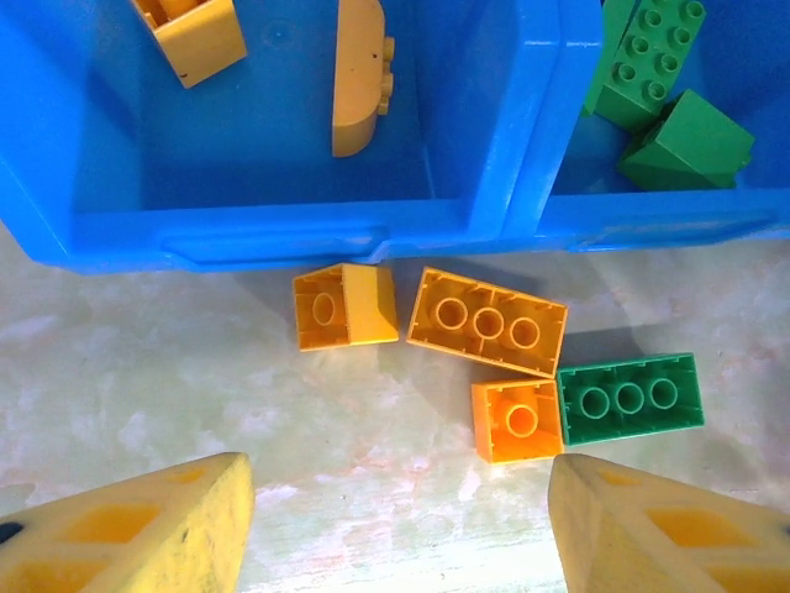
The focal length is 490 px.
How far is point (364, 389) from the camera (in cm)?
21.3
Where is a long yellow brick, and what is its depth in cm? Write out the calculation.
Location: (488, 321)
Endpoints: (414, 304), (562, 344)
Size in pixels = √((562 - 414)² + (344 - 304)²) = 153 px
Physical size ≈ 6.4 cm
Depth = focal length × physical size / size in pixels = 490 × 6.4 / 153 = 20.5 cm
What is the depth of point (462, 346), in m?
0.203
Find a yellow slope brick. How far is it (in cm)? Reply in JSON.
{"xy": [346, 308], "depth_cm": 18.7}
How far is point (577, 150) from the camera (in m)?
0.237
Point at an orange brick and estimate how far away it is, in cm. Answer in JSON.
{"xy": [515, 420], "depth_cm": 20.1}
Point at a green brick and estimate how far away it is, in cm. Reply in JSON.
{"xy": [630, 398], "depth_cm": 20.9}
